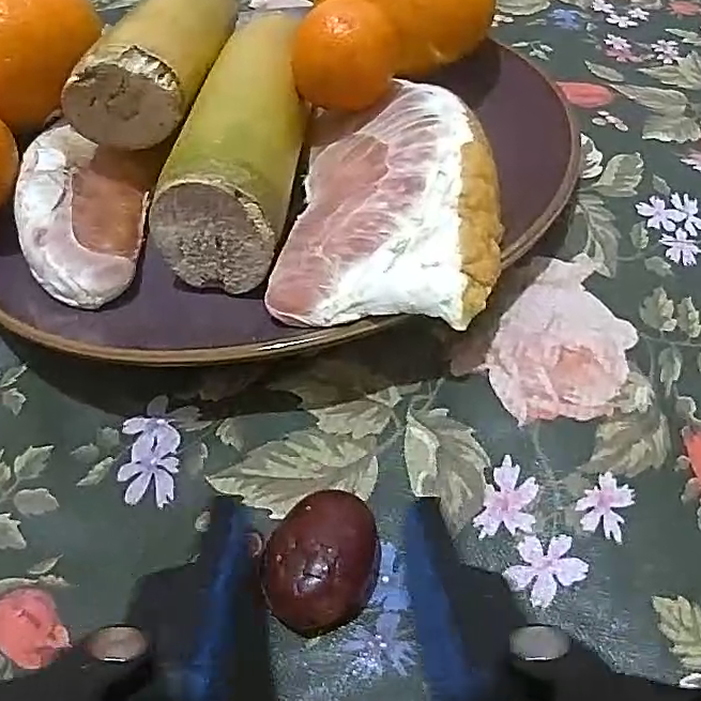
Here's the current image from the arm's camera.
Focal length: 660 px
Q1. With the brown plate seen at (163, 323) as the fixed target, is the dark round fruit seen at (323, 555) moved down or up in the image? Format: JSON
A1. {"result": "up"}

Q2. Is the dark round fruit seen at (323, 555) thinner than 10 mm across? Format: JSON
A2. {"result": false}

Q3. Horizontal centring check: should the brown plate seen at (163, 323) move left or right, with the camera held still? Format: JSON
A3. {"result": "right"}

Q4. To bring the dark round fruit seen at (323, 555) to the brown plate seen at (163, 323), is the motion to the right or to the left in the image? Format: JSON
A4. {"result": "left"}

